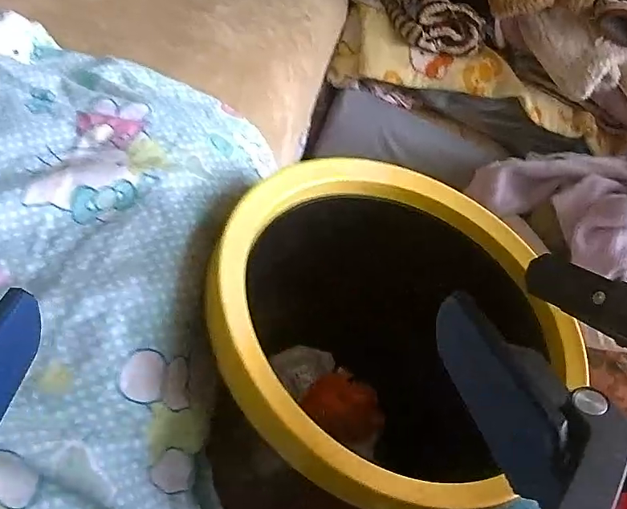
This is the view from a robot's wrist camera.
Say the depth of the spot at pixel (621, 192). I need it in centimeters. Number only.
68.9
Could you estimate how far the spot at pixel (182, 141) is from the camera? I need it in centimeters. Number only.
33.4
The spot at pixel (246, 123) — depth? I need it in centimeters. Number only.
43.9
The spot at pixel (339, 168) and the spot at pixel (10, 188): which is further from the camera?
spot at pixel (339, 168)
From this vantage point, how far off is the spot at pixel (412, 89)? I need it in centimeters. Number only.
98.3
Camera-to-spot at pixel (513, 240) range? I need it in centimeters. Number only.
37.9
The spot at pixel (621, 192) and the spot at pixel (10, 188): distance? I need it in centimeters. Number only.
81.4
